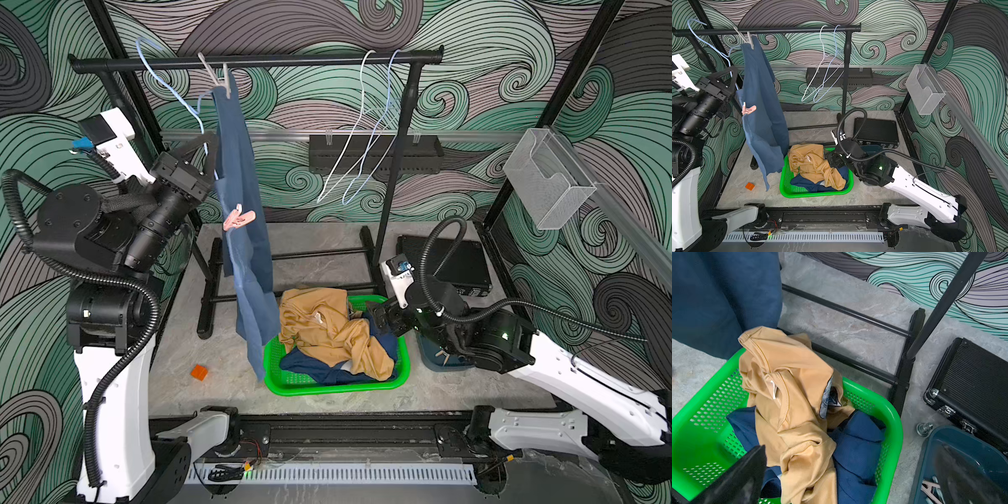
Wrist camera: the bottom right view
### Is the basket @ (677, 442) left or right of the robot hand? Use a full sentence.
To center on the basket @ (677, 442), the arm must translate left.

